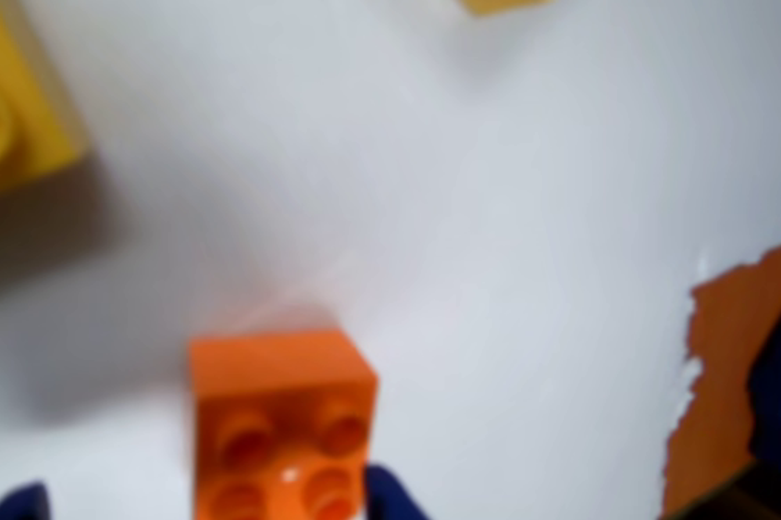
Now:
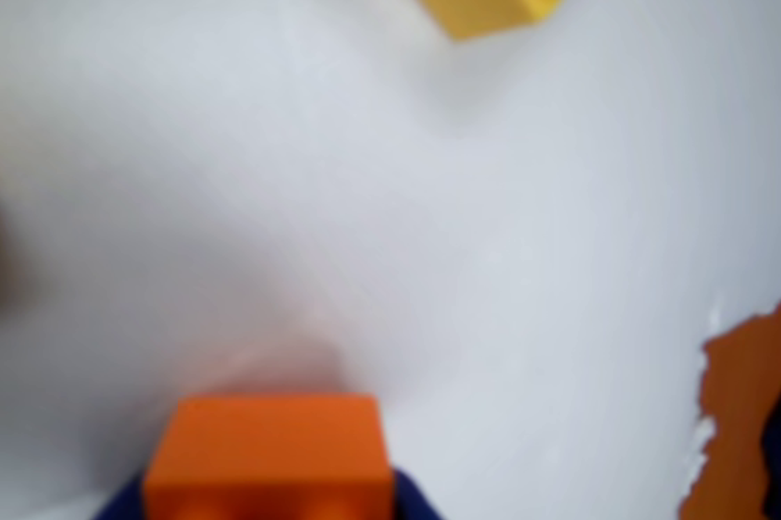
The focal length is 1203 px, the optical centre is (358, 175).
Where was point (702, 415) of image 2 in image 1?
[690, 355]
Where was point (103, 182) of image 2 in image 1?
[176, 137]
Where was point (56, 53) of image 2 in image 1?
[140, 27]
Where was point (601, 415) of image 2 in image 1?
[599, 351]
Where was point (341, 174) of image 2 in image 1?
[375, 133]
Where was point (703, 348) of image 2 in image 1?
[691, 293]
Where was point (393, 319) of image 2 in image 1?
[418, 260]
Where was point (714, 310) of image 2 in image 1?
[702, 260]
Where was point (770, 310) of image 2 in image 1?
[756, 260]
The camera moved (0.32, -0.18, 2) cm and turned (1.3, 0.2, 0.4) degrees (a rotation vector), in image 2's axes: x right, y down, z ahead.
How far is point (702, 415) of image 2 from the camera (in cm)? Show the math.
Match in image 1: (690, 355)
Lens distortion: small
With the camera's turn undone = (690, 355) rotated by (-1.3, -0.2, -0.4) degrees = (688, 381)
Shift in y = 381 − 415 = -34 px
Pixels from centre = 381 − 175 = 206 px
Depth = (focal length × move down − pixels from centre × move ahead) ÷ shift = (1203 × (-0.18) − 206 × 2) ÷ (-34) = (-216.54 − 412) ÷ (-34) = -628.54 ÷ (-34) = 18.5 cm
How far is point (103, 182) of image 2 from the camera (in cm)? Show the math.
Match in image 1: (176, 137)
Lens distortion: small
With the camera's turn undone = (176, 137) rotated by (-1.3, -0.2, -0.4) degrees = (172, 166)
Shift in x = 172 − 103 = 69 px
Pixels from centre = 172 − 358 = -186 px
Depth = (focal length × move right − pixels from centre × move ahead) ÷ shift = (1203 × 0.32 − (-186) × 2) ÷ 69 = (384.96 − (-372)) ÷ 69 = 756.96 ÷ 69 = 11.0 cm
